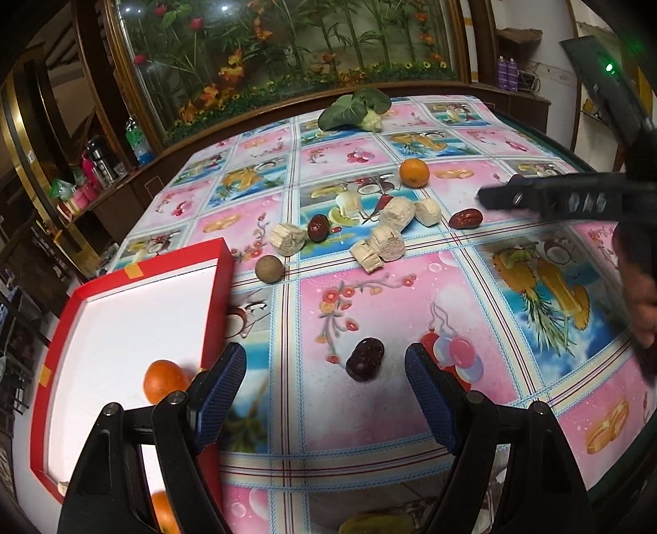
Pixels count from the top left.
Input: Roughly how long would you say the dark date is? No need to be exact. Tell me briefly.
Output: About 26 mm, I think.
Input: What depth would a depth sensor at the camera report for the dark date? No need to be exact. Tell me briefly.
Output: Roughly 126 mm.
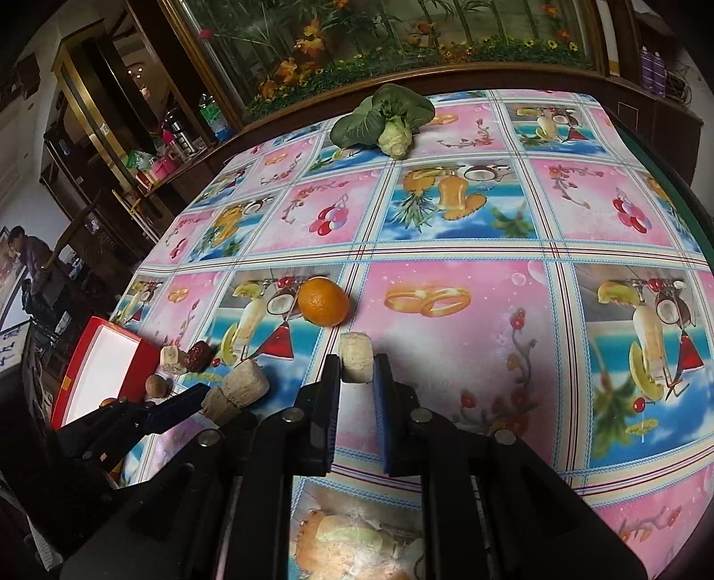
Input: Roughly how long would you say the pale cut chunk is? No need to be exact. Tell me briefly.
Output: About 24 mm, I think.
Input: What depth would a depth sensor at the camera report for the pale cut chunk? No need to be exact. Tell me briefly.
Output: Roughly 120 mm.
